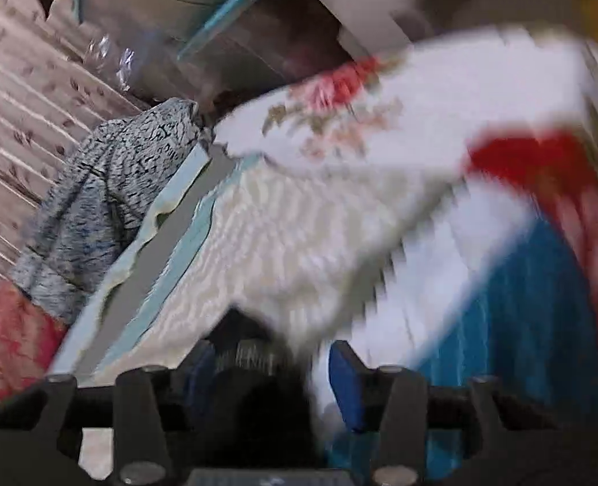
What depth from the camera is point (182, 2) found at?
587 millimetres

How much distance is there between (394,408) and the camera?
7.7 cm

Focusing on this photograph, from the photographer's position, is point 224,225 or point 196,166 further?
point 196,166

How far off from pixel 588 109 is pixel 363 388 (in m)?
0.187

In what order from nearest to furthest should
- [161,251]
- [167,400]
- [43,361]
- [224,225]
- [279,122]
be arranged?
[167,400] → [224,225] → [279,122] → [161,251] → [43,361]

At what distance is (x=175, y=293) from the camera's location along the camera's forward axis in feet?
1.488

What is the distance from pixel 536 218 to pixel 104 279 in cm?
80.9

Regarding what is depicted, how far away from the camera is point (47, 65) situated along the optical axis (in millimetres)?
1227

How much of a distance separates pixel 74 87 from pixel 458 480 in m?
1.592

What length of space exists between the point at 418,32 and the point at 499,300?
37.8cm

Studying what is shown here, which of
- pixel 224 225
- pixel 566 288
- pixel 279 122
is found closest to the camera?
pixel 566 288

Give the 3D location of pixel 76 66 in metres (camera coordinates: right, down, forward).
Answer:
(-0.781, -0.634, 1.277)

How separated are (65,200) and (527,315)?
3.175ft

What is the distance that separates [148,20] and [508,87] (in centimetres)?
71.2

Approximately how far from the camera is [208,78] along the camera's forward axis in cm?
81.4

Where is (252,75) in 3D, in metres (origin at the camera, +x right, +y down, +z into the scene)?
(-0.079, -0.296, 0.709)

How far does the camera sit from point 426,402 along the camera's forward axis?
0.080m

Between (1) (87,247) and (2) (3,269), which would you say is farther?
(2) (3,269)

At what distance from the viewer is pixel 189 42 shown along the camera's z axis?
0.704 m

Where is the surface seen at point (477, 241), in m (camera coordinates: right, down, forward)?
(0.074, -0.001, 0.165)

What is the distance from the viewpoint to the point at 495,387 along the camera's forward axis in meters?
0.084

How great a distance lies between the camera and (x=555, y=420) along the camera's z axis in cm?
6.7
